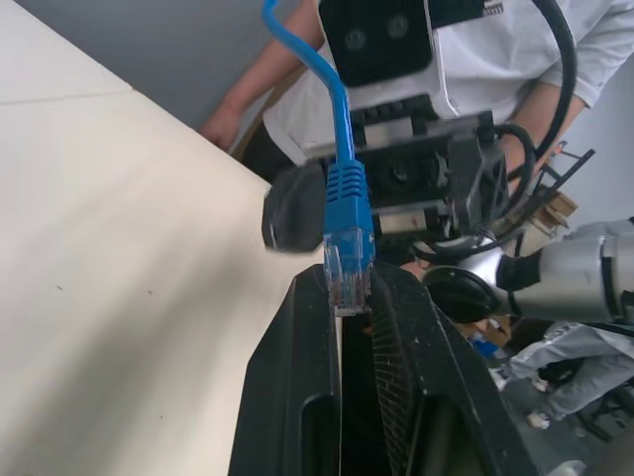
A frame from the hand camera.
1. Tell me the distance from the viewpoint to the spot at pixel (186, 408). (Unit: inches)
9.7in, roughly.
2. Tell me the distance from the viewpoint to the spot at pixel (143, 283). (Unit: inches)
11.9in, roughly.
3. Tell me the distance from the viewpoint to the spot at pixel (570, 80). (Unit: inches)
7.4in, roughly.
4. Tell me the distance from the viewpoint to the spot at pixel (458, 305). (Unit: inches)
13.3in, roughly.
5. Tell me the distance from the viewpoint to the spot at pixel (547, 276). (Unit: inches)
12.5in, roughly.
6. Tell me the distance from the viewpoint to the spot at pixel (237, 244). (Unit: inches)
17.0in, roughly.
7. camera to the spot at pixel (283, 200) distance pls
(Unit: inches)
The spot at pixel (283, 200) sits about 5.4in away.
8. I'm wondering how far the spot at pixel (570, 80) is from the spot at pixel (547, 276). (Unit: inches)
roughly 7.1in
